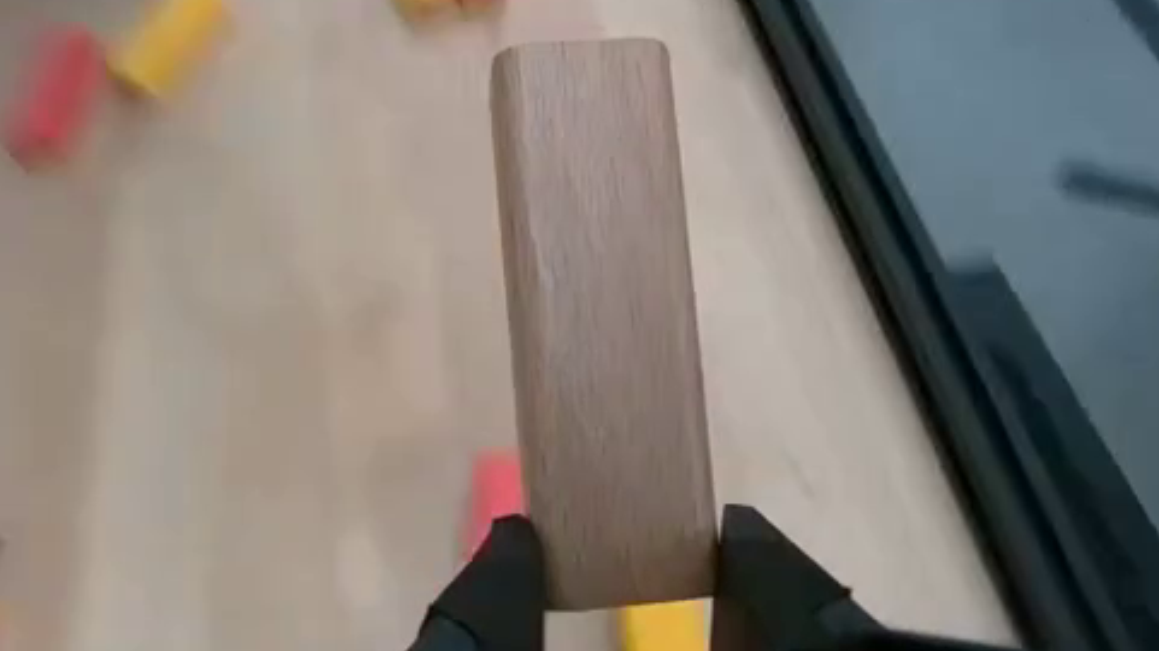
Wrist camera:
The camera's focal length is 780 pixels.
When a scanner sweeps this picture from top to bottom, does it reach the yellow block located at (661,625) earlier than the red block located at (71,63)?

No

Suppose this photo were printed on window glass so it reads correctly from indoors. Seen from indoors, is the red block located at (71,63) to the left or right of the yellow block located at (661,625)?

Left

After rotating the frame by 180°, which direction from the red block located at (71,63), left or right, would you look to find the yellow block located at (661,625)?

Left

